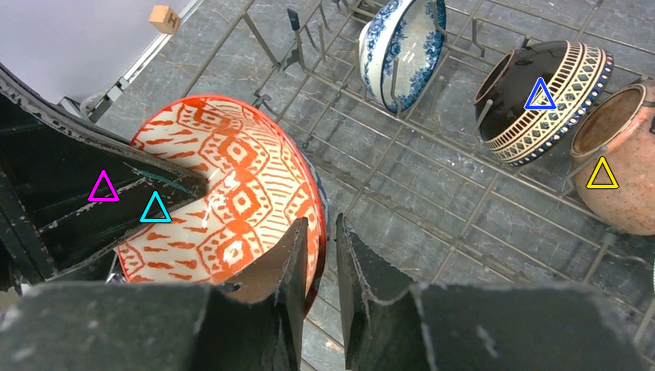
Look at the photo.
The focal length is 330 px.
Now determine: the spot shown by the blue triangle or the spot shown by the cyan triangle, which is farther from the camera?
The spot shown by the blue triangle.
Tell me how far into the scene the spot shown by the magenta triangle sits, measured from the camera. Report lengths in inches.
6.0 inches.
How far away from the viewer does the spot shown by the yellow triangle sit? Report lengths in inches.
9.8 inches.
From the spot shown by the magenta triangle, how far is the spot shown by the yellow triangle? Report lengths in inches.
12.8 inches.
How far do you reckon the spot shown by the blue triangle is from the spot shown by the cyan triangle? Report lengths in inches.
10.7 inches.
